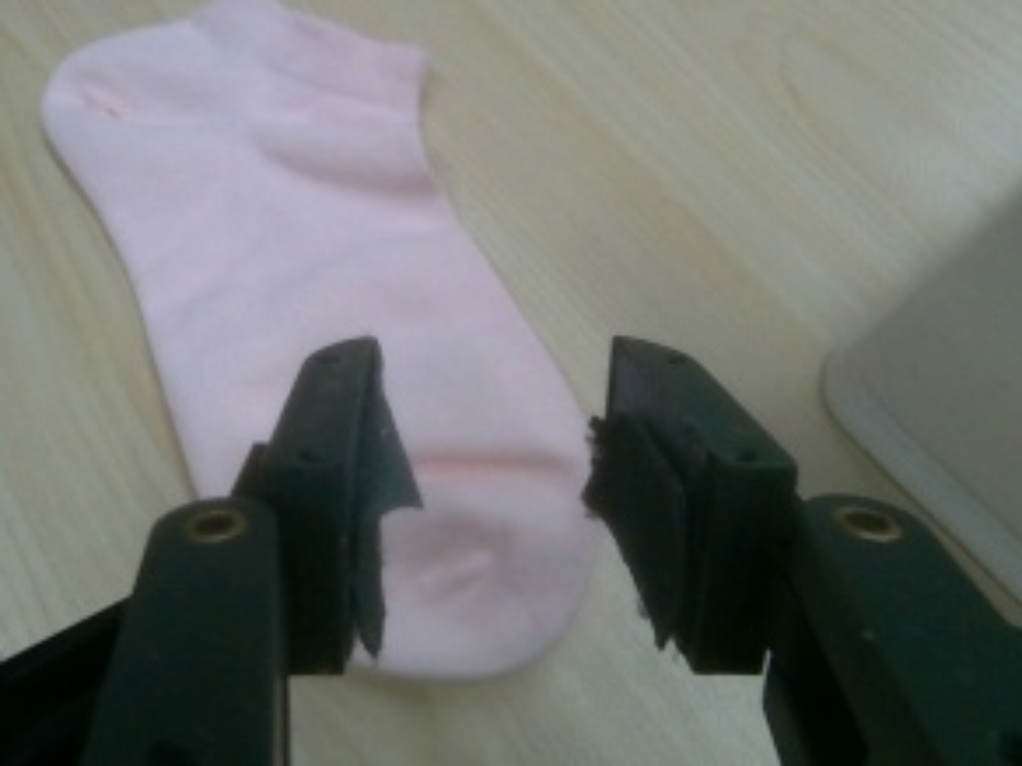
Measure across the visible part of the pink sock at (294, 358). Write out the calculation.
True span ≈ 8.2 cm
Edge pixels: (172, 413), (492, 272)
Apparent span = √((492 − 172)² + (413 − 272)²) = 350 px
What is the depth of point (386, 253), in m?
0.189
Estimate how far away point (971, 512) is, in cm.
15.4
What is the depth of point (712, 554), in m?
0.072
